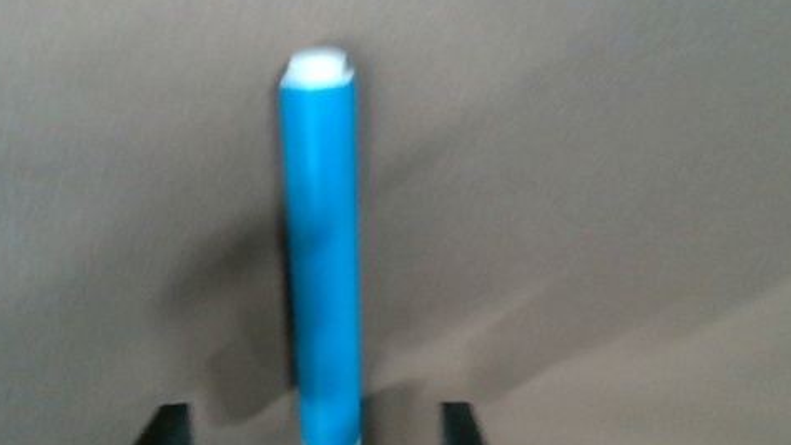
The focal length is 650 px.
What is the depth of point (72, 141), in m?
0.141
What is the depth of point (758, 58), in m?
0.152
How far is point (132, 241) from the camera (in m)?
0.150
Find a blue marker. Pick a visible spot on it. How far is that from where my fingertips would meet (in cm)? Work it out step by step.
Where the fingertips would meet: pixel (315, 430), depth ≈ 16.4 cm
Blue marker: pixel (318, 120), depth ≈ 13.2 cm
Forward = object depth - fingertip depth = 13.2 - 16.4 = -3.2 cm
Right of the fingertips ≈ 0.3 cm
Down from the fingertips ≈ -7.5 cm
Straight-line distance = √(forward² + right² + down²) = √((-3.2)² + 0.3² + (-7.5)²) = 8.2 cm
